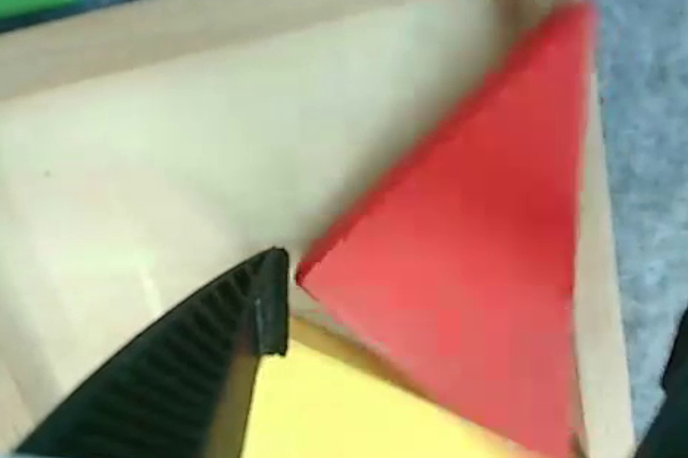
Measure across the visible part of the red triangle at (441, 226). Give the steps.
Physical span ~ 4.2 cm
Edge pixels: (339, 220), (575, 234)
Apparent span = sqrt((575 - 339)**2 + (234 - 220)**2) = 236 px
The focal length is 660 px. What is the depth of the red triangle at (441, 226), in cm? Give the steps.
Distance = focal length * physical span / apparent span = 660 * 4.2 / 236 = 11.7 cm
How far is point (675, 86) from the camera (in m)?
0.12
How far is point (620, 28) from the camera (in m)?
0.12
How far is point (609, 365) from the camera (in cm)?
13.2
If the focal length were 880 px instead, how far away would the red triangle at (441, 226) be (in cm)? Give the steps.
Distance = focal length * physical span / apparent span = 880 * 4.2 / 236 = 15.7 cm
